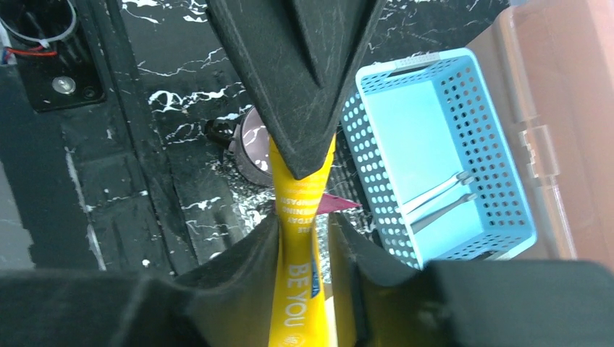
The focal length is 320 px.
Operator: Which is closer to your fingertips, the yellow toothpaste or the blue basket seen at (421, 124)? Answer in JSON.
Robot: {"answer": "yellow toothpaste"}
